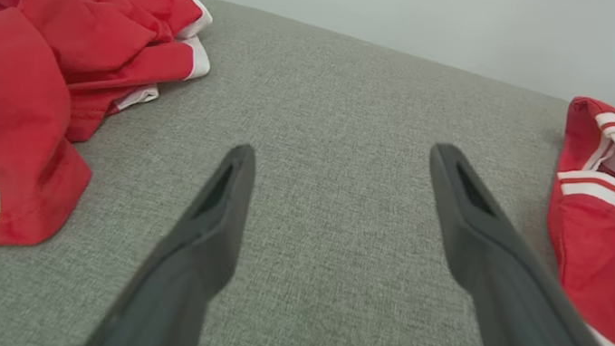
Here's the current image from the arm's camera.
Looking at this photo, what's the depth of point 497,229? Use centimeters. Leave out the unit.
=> 7.8
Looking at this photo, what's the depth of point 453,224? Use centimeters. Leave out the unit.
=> 8.7
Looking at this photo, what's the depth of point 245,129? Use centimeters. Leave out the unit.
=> 25.8
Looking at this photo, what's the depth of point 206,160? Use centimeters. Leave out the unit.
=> 23.4
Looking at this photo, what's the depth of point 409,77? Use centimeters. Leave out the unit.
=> 35.3
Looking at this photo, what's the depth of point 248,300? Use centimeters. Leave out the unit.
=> 18.3
